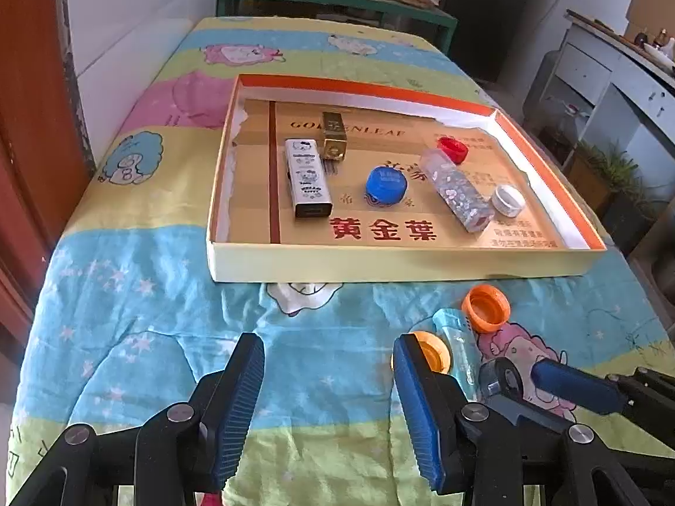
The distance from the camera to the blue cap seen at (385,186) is 26.0 cm.
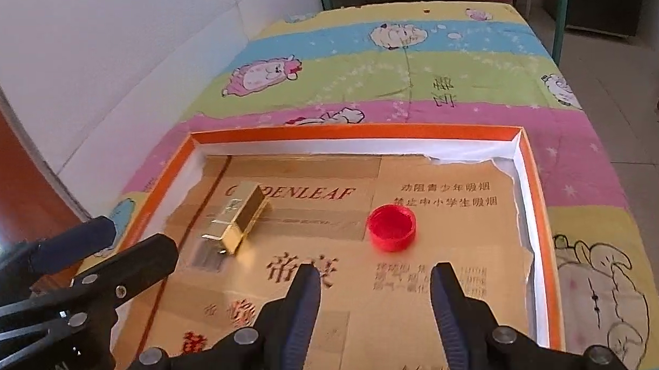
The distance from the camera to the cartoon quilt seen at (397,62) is 39.1 cm.
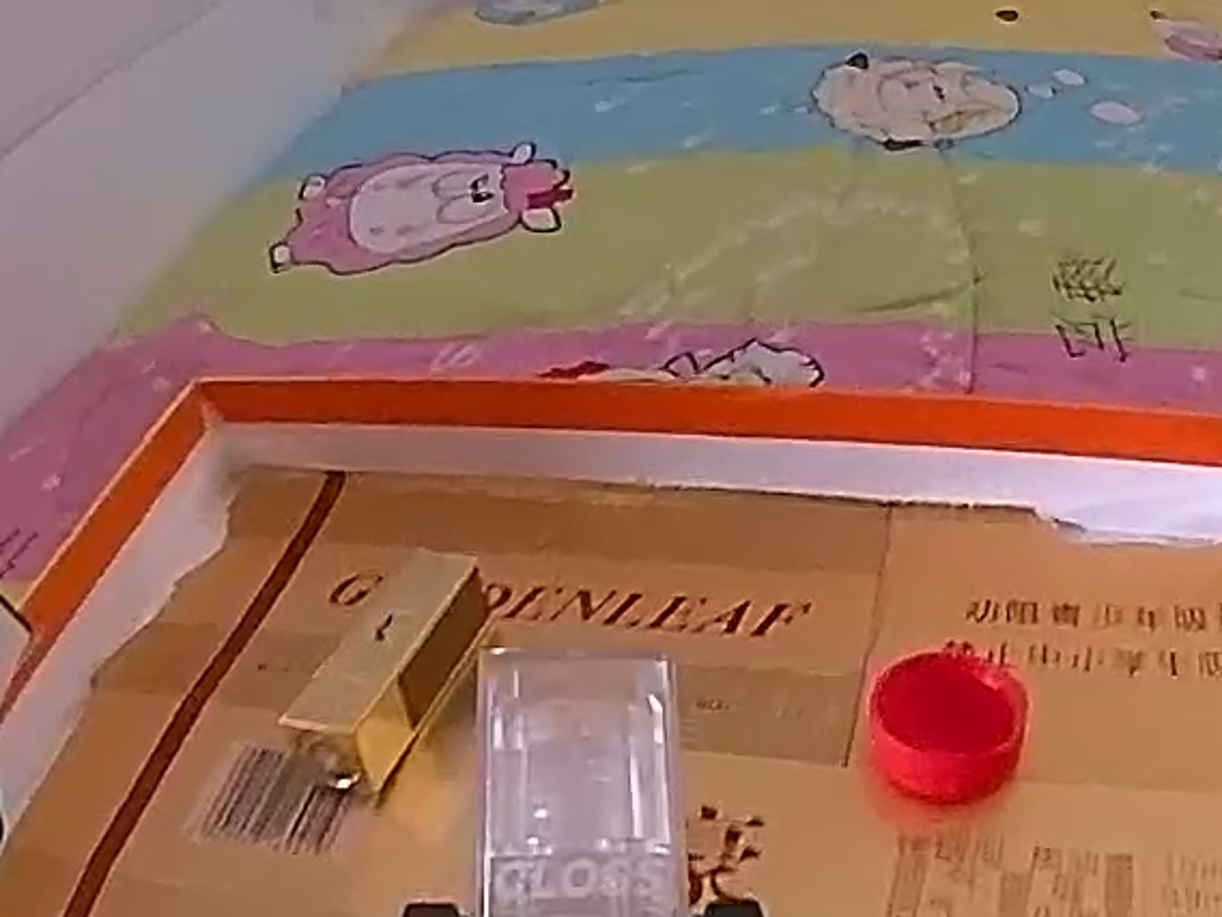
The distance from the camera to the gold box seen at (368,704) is 26.1 cm.
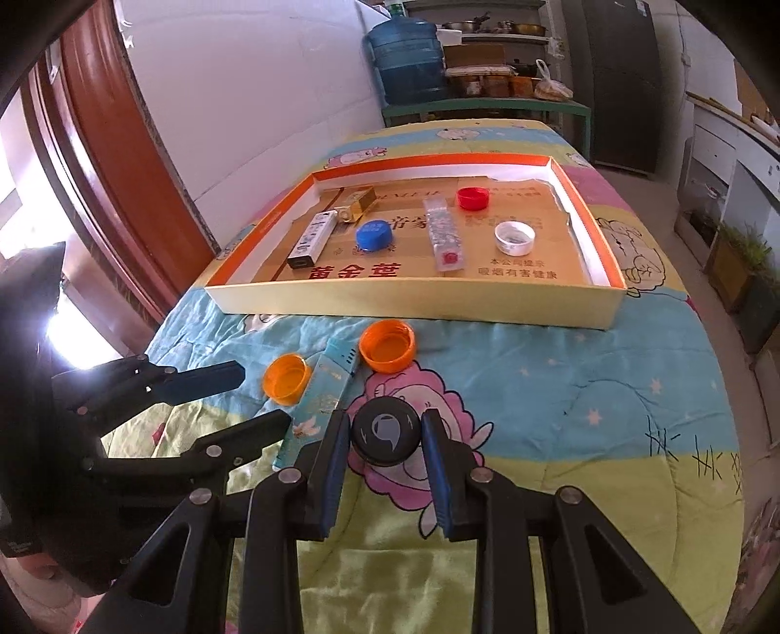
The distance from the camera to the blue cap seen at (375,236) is 22.9 cm.
